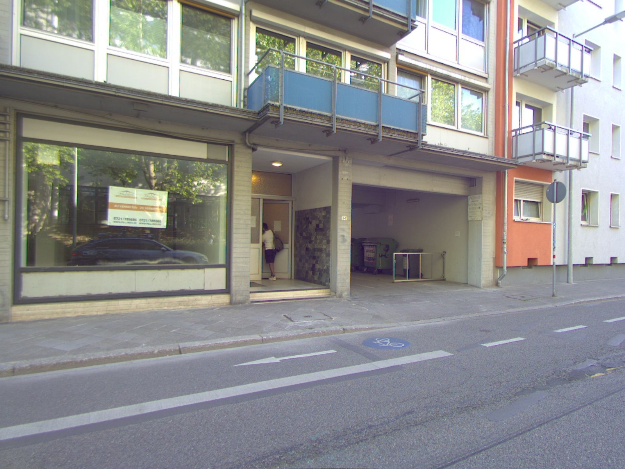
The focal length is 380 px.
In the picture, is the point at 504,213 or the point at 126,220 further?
the point at 504,213

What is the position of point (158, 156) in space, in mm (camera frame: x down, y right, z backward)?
(-1499, -3070, -7924)

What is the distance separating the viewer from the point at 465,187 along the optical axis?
12270mm

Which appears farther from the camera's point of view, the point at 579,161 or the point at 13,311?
the point at 579,161

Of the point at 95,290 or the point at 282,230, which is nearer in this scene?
the point at 95,290

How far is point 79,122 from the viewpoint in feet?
23.3

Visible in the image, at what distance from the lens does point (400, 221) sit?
15472mm

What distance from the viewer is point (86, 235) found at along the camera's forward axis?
1934 cm

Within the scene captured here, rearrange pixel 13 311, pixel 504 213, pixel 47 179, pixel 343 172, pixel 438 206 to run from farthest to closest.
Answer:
1. pixel 438 206
2. pixel 504 213
3. pixel 47 179
4. pixel 343 172
5. pixel 13 311

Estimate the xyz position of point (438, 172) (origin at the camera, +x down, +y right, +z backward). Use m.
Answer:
(-1.84, 3.92, -11.73)

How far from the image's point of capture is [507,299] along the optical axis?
971 cm

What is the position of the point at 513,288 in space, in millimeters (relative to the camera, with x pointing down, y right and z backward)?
(1557, 6088, -11257)

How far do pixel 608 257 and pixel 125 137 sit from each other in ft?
59.0

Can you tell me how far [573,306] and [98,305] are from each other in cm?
1022

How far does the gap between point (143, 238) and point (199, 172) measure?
12134 mm

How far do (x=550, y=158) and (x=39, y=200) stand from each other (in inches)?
587

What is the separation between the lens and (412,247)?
45.9 ft

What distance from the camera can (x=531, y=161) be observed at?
12170 mm

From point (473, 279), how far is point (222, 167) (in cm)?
832

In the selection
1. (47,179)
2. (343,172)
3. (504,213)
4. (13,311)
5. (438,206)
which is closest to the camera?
(13,311)

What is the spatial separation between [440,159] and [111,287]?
8599 millimetres

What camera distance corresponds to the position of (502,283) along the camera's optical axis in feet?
39.0

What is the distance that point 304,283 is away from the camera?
991 cm
